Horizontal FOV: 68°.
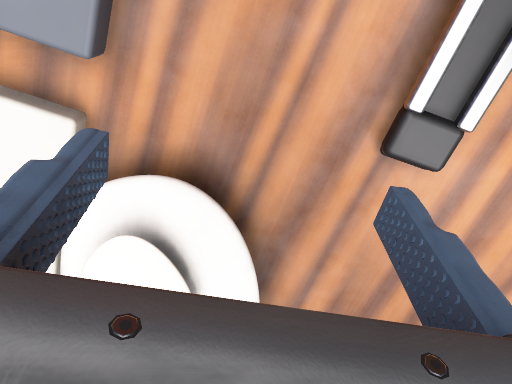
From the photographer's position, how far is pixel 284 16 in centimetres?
22.9

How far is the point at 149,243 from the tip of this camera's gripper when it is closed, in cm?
11.0

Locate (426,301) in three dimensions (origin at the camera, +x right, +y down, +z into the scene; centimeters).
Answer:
(5.3, 3.4, 11.8)

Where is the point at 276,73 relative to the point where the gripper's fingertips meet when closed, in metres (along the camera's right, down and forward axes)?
(0.015, -0.072, 0.091)

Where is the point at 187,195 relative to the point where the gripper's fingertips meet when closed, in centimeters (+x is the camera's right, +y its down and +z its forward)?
(-4.3, 0.7, 9.6)

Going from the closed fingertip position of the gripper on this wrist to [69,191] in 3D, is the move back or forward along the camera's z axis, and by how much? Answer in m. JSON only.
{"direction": "back", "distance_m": 0.044}

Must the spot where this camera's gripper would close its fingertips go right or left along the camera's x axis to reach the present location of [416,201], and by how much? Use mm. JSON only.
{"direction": "right", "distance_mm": 63}

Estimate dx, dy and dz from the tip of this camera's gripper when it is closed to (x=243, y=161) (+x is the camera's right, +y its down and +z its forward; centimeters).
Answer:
(-0.7, -1.7, 12.0)

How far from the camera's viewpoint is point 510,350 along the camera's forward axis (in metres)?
0.070

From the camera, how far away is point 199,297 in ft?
0.212

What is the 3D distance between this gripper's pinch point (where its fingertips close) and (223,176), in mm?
128

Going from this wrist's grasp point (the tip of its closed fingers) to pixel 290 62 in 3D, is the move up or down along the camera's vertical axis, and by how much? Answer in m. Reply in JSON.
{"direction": "up", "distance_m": 0.078}

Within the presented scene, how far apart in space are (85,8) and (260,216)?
175 mm

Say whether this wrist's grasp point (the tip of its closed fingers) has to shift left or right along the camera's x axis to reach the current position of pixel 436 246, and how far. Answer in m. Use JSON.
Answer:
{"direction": "right", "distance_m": 0.060}

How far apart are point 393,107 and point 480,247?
0.465 ft

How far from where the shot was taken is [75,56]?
0.242m

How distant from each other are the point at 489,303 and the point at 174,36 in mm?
216

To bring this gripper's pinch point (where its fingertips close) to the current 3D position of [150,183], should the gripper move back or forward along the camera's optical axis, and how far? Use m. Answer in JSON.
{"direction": "forward", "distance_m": 0.097}

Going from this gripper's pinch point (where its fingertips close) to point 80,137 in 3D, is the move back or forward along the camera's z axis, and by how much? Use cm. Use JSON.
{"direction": "back", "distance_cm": 2.2}

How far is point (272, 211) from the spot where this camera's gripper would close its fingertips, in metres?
0.140
